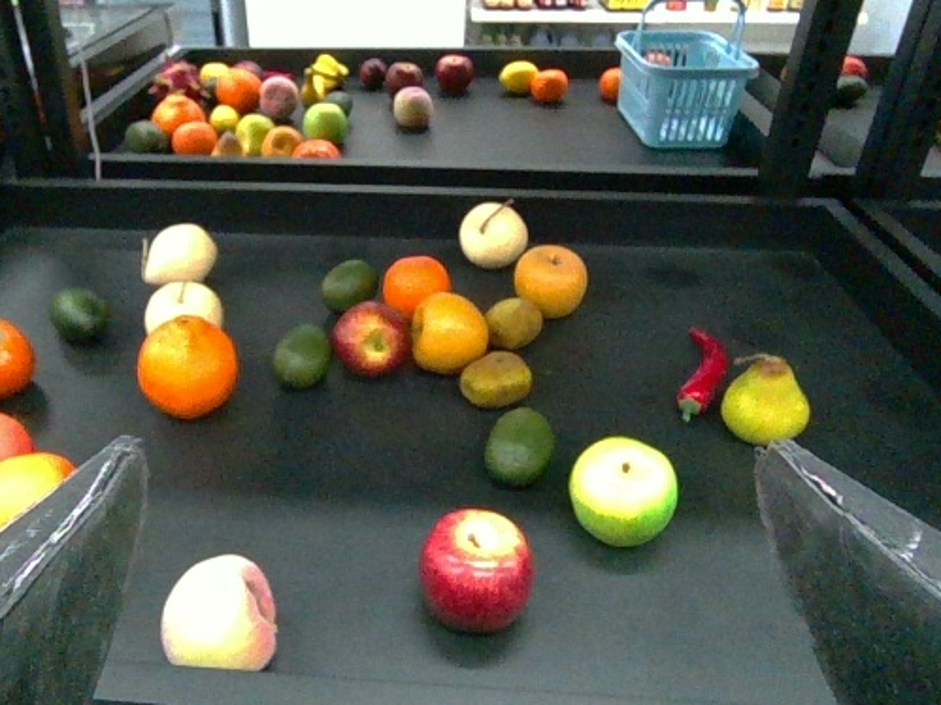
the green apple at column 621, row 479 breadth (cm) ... 8
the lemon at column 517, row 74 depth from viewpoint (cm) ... 170
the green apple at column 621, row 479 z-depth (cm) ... 59
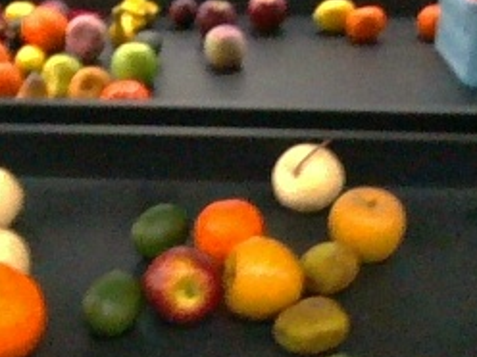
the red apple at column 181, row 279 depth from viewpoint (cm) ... 76
